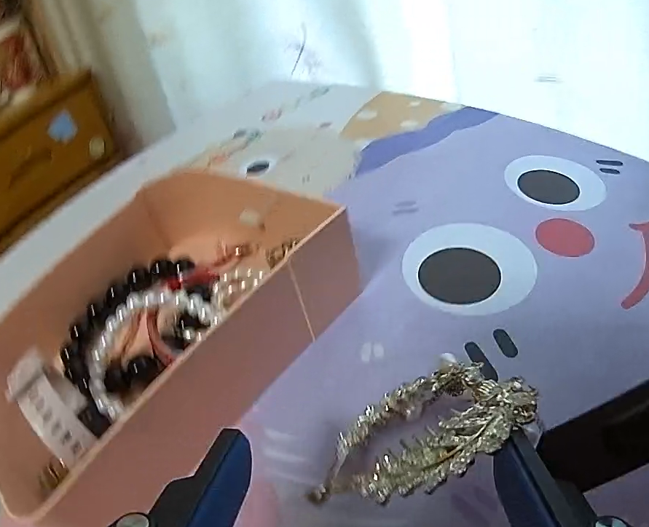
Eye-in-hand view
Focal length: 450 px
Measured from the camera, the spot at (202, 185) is 10 in away.
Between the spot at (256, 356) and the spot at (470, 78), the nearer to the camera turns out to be the spot at (256, 356).
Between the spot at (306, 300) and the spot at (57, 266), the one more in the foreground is the spot at (306, 300).
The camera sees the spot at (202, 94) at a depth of 21 in.
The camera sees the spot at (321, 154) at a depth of 13 in.
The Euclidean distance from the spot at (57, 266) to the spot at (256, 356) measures 5 in.
